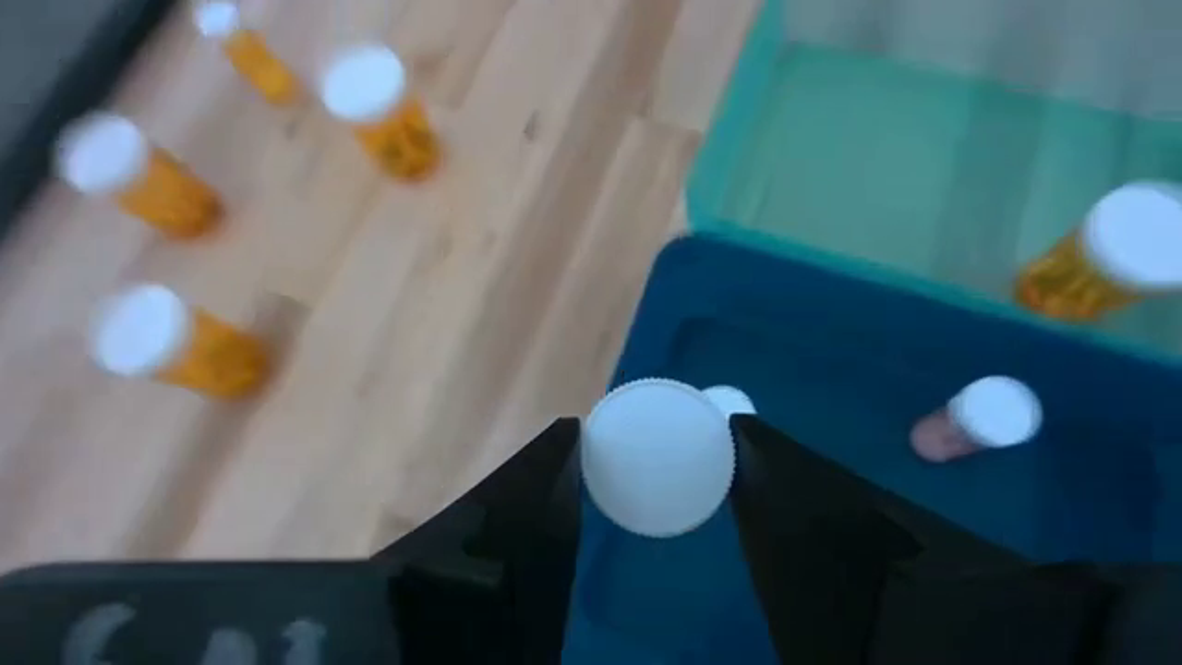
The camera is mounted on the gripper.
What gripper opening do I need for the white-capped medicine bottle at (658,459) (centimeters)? Approx. 2.4 centimetres.
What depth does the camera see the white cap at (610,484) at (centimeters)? Approx. 9.3 centimetres.
